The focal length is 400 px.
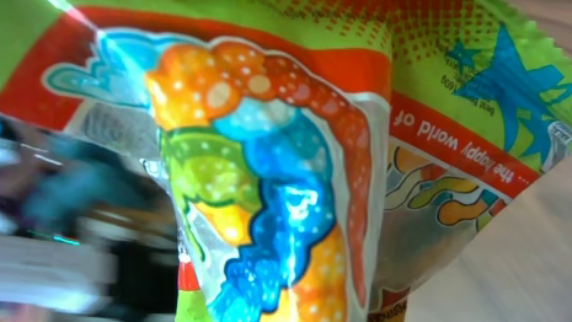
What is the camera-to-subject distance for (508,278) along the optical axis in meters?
0.27

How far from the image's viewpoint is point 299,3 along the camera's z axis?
7.2 centimetres

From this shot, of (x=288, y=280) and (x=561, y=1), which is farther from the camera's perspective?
(x=561, y=1)

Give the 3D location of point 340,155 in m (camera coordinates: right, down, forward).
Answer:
(0.009, -0.001, 0.063)

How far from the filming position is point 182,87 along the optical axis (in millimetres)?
63

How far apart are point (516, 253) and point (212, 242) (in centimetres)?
27.6

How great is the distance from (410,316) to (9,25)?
331 millimetres

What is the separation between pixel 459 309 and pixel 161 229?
1.180ft

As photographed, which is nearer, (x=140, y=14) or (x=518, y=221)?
(x=140, y=14)

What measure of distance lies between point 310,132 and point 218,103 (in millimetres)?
15

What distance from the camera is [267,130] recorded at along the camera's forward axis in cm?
6.2

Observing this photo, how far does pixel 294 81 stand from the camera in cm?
6.4

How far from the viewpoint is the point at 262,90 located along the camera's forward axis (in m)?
0.06

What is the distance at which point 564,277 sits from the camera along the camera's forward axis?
0.24 metres

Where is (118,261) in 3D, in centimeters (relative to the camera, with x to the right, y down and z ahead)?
(-19.0, 11.5, 47.2)

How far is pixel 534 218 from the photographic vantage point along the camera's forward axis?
265 millimetres

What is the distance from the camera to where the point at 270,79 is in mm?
63

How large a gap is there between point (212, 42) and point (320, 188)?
1.12 inches

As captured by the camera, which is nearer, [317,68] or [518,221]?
[317,68]

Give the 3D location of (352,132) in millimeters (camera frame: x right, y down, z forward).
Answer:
(11, -5, 65)

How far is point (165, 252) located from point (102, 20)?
475 millimetres
